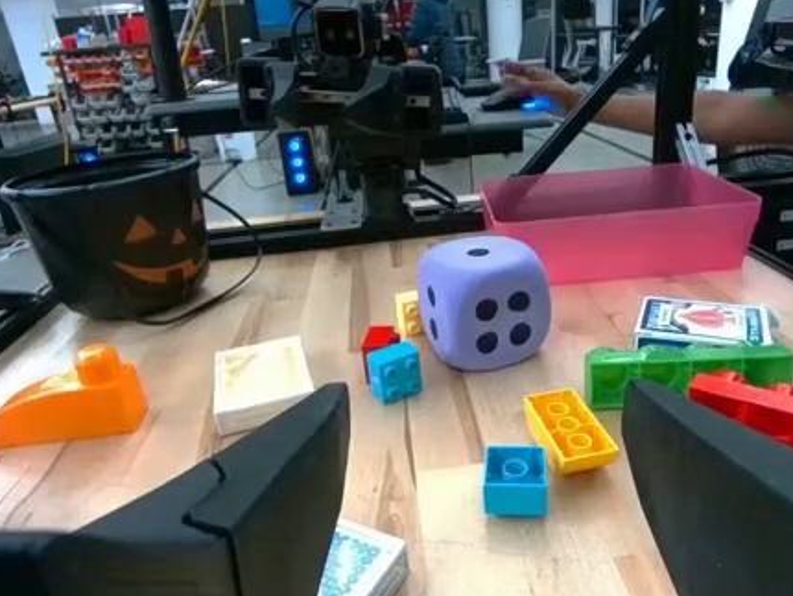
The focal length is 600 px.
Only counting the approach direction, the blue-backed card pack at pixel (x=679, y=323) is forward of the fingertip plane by 308 millimeters.
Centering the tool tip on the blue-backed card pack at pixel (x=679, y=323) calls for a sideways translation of 166 millimeters right.
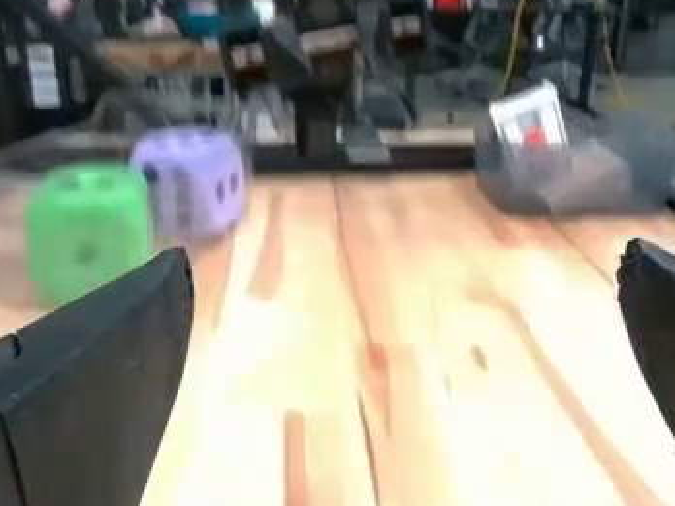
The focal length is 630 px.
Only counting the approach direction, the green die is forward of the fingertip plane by 306 millimeters.
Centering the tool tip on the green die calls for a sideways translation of 201 millimeters left.
